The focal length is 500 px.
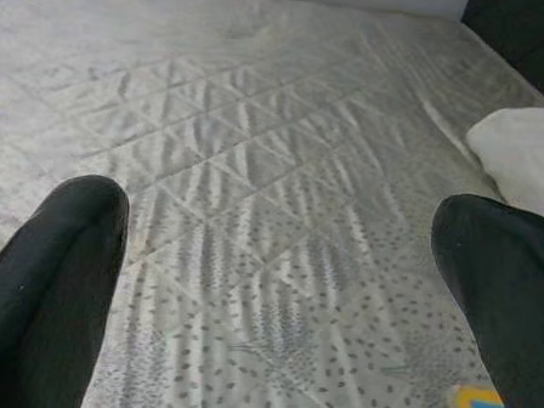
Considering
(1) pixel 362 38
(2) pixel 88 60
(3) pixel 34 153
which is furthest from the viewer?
(1) pixel 362 38

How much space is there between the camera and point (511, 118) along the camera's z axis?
796mm

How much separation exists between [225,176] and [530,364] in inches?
24.60

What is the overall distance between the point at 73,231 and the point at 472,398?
1.677 feet

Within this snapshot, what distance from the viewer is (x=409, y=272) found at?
618 mm

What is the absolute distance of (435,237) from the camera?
0.347 feet

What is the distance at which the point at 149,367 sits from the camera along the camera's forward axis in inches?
18.02

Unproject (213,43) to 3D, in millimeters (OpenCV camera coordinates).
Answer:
(-124, -339, 1015)

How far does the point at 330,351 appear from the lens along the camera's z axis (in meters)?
0.510

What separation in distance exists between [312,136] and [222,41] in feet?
1.192

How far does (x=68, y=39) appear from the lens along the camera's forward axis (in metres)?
0.912

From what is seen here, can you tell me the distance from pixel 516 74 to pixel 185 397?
1.096m

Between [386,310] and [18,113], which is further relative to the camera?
[18,113]

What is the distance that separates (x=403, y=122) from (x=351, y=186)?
0.257 meters

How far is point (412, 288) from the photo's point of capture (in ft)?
1.965

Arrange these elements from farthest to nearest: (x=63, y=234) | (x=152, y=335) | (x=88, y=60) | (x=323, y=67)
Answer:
(x=323, y=67)
(x=88, y=60)
(x=152, y=335)
(x=63, y=234)

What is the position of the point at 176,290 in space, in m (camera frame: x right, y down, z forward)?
(-0.102, 0.092, 0.528)

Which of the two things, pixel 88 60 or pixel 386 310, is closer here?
pixel 386 310

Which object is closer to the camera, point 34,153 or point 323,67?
point 34,153

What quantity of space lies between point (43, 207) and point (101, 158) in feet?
2.031

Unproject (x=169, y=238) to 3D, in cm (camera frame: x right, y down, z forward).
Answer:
(-12.2, 4.1, 58.3)

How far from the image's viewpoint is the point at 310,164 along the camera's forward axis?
0.750 m

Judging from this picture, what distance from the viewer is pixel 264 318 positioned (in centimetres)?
52.3
